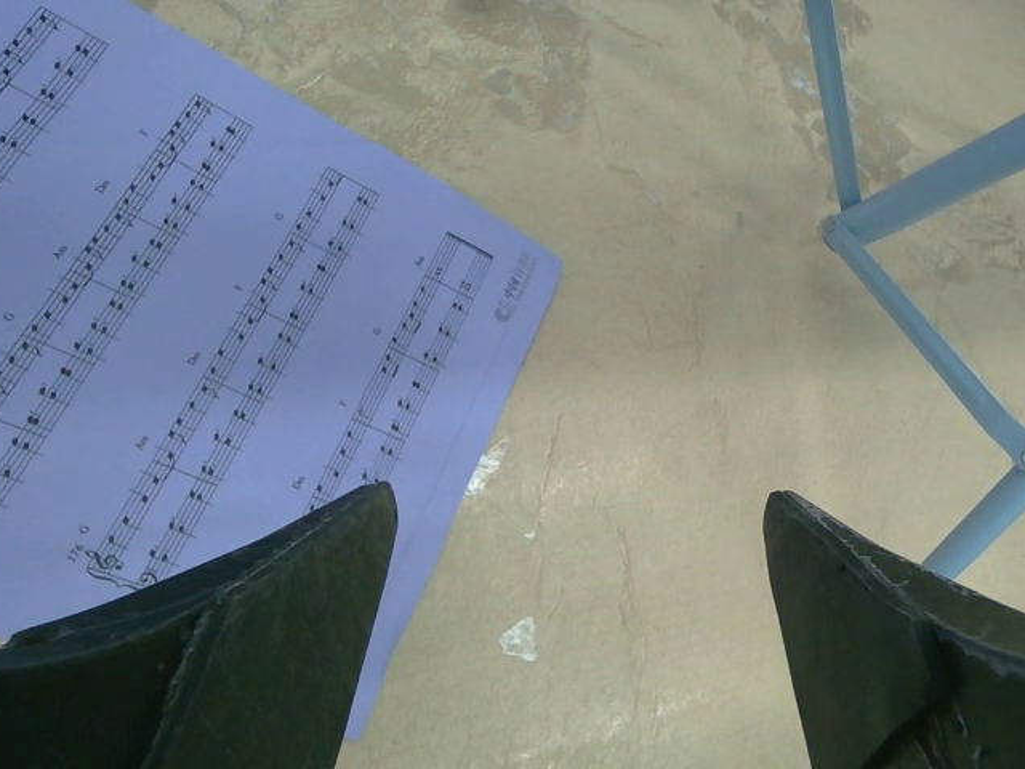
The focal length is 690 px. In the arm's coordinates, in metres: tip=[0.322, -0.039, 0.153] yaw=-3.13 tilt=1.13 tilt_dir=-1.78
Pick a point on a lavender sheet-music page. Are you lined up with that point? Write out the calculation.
Lavender sheet-music page: pixel (233, 311)
Going straight down, the gripper lands at: (442, 525)
Offset right in the picture ≈ -0.083 m
Offset up in the picture ≈ 0.076 m
Picture right, in the arm's axes = (cos(yaw), sin(yaw)) = (cos(-3.13), sin(-3.13)) = (-1.000, -0.012)
Picture up, in the arm's axes = (-sin(yaw), cos(yaw)) = (0.012, -1.000)
Move = offset right × picture right + offset up × picture up = -0.083 × (-1.000, -0.012) + 0.076 × (0.012, -1.000) = (0.084, -0.075) m
New position = tip + move = (0.322, -0.039) + (0.084, -0.075) = (0.406, -0.114) m
Length of the move = √(0.084² + (-0.075)²) = 0.113 m
Lined up (within 0.02 m)? 0.113 ≥ 0.02, so no
